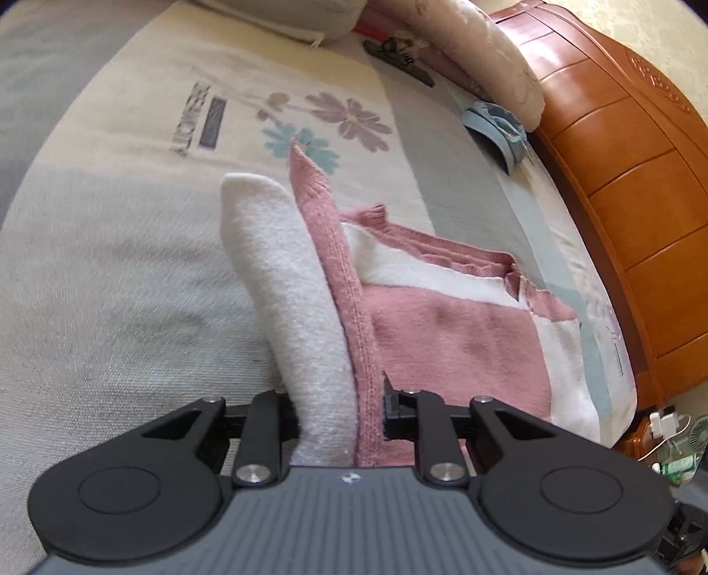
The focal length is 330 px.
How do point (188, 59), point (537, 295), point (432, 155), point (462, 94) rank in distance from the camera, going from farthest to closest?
1. point (462, 94)
2. point (432, 155)
3. point (537, 295)
4. point (188, 59)

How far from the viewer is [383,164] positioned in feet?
1.06

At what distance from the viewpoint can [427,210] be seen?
0.33 meters

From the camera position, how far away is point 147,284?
14.9 cm

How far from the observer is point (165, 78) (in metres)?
0.21

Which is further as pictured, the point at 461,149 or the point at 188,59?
the point at 461,149

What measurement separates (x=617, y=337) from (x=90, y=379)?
35.86 inches

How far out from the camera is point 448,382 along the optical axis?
202mm

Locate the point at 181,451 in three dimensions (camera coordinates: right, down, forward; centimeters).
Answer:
(-3.9, 3.6, 6.4)

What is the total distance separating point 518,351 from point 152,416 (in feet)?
0.93

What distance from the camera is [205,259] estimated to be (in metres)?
0.17

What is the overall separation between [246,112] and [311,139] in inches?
2.61

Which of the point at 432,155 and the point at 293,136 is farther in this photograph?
the point at 432,155

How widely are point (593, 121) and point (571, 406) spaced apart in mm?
992

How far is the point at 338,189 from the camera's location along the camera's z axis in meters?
0.27

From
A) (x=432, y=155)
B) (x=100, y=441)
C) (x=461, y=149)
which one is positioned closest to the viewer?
(x=100, y=441)

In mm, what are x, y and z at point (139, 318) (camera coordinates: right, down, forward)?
(-104, 10, 140)

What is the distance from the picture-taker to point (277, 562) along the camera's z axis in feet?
0.13

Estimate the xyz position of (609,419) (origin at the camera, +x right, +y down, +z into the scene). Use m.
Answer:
(0.443, 0.208, 0.407)

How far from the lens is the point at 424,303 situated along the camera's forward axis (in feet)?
0.72

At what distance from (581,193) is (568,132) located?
0.781 ft

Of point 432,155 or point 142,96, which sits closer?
point 142,96

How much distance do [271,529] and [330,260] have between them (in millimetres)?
92
